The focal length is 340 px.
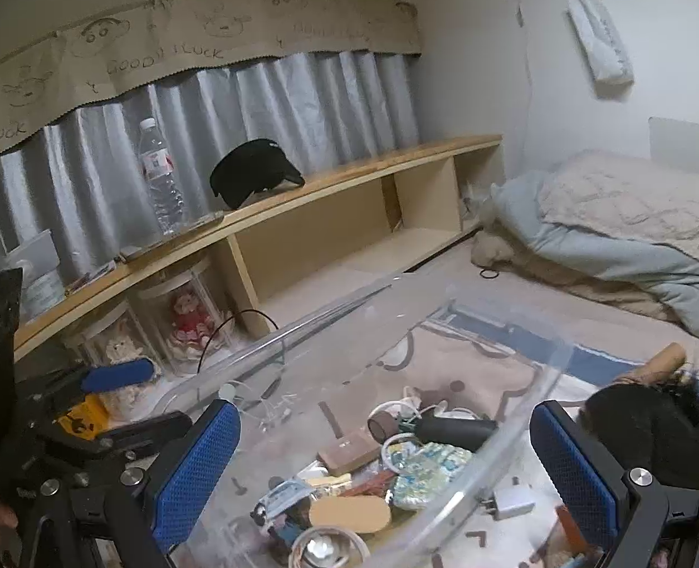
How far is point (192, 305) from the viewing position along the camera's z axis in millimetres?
689

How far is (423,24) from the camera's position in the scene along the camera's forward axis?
1100 millimetres

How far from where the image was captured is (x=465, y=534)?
0.975 ft

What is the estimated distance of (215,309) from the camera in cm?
66.8

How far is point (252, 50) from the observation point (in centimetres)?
79.2

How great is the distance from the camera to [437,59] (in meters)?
1.143

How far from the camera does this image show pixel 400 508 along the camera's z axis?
1.004 ft

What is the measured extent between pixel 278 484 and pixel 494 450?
0.330 meters

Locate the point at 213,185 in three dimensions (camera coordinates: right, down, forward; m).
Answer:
(-0.308, -0.222, 0.710)

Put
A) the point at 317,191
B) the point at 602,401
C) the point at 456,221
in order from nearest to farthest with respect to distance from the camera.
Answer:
1. the point at 602,401
2. the point at 317,191
3. the point at 456,221

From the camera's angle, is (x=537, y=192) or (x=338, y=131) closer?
(x=537, y=192)

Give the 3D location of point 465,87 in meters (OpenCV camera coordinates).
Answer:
(0.426, -0.769, 1.121)

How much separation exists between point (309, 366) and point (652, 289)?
2.426 feet

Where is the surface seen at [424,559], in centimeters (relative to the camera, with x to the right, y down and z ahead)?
(7.4, 30.0, 28.1)

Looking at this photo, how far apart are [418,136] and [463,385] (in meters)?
1.090

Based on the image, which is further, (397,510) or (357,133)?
(357,133)

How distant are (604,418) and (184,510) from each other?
41.7cm

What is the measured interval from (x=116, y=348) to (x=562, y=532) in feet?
2.576

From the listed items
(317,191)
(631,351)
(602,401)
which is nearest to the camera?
(602,401)

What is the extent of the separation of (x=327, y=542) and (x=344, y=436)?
179 millimetres

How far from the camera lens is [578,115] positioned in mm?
849

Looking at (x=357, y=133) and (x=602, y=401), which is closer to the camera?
(x=602, y=401)

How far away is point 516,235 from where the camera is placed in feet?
2.446
